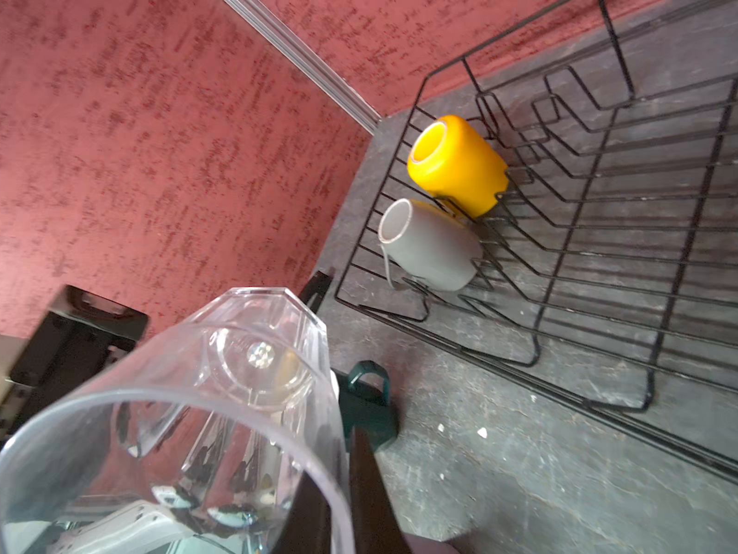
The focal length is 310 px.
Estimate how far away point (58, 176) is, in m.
0.562
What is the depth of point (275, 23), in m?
0.673
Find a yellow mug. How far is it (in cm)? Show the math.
Pixel: (455, 166)
Opposite edges: (422, 133), (494, 205)
Size in the image = √((494 − 422)² + (205 − 133)²) = 102 px
Physical size ≈ 11.8 cm
Depth = focal length × physical size / size in the image = 310 × 11.8 / 102 = 35.9 cm
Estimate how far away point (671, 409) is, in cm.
22.1
